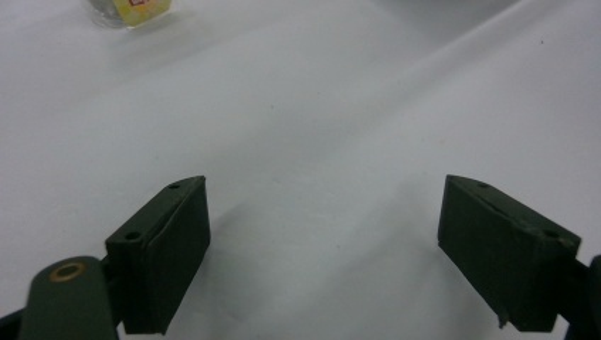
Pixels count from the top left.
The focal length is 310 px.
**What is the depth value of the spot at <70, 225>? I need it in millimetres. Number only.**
108

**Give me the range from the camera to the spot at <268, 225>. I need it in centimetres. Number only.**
11.1

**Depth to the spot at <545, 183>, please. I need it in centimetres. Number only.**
12.5

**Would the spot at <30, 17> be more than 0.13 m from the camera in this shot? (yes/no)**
Yes.

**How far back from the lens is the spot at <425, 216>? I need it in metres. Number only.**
0.115

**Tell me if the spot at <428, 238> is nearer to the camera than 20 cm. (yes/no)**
Yes.

